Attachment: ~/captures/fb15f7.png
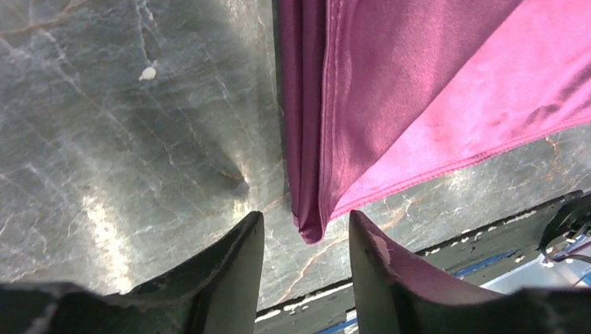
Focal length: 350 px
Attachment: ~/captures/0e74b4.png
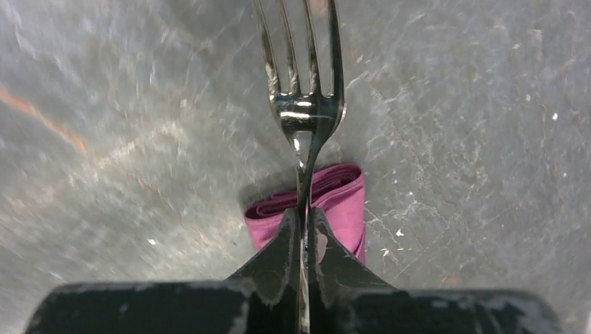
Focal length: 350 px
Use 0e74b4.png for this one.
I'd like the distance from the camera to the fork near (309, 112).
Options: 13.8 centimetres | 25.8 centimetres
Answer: 13.8 centimetres
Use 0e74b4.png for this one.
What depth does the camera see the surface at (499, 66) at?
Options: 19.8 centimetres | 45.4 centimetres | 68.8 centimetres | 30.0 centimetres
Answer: 30.0 centimetres
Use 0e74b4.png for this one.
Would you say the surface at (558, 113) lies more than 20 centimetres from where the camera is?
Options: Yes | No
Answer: Yes
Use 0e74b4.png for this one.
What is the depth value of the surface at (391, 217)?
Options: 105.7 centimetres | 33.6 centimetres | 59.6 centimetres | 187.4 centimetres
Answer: 33.6 centimetres
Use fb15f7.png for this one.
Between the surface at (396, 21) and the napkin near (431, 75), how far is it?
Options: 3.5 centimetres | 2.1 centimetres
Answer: 3.5 centimetres
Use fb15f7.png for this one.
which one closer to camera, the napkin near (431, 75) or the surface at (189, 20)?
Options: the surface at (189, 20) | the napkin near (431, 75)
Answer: the surface at (189, 20)
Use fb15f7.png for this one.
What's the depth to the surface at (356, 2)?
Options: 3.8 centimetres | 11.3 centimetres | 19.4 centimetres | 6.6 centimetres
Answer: 11.3 centimetres
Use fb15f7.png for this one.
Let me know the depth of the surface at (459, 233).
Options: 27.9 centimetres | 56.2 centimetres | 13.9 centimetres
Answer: 27.9 centimetres
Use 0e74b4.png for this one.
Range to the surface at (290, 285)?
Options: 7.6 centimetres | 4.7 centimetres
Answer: 7.6 centimetres
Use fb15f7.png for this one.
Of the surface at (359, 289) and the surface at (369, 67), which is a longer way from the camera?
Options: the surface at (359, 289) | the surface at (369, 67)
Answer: the surface at (369, 67)
